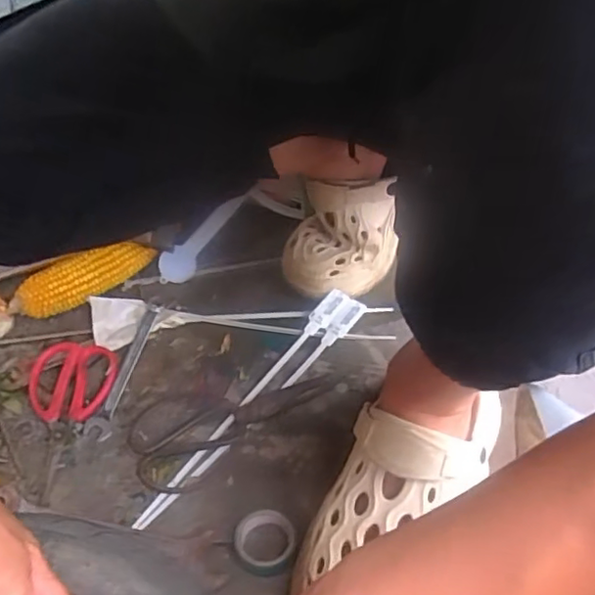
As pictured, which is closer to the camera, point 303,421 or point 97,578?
point 97,578

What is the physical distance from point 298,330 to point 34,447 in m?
0.275

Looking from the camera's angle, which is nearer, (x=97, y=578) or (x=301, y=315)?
(x=97, y=578)

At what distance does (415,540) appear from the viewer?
0.251 m

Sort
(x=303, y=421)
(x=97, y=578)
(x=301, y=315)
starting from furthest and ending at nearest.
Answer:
(x=301, y=315)
(x=303, y=421)
(x=97, y=578)

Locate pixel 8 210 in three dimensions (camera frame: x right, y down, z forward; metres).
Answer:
(-0.210, -0.063, 0.436)

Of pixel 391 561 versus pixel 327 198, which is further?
pixel 327 198

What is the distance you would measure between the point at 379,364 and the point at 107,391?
0.269m

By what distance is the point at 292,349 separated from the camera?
24.23 inches

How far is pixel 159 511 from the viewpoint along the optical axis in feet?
1.653

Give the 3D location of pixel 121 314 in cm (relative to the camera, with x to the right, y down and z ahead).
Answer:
(-18.4, 1.8, 62.9)

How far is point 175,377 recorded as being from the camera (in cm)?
60.0

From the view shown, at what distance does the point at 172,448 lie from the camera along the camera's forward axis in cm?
54.4

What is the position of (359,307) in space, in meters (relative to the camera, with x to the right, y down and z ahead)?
(0.066, 0.011, 0.643)

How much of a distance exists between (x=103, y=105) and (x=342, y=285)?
0.312m

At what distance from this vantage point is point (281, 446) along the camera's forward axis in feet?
1.800

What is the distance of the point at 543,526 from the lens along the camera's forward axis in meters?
0.217

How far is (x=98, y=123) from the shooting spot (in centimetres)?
44.3

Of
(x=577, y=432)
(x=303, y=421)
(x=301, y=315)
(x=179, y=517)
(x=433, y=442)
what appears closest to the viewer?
(x=577, y=432)

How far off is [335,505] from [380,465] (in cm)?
4.5

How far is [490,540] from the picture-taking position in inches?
9.02

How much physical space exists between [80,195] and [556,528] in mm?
375

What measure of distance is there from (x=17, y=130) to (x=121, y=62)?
92 mm
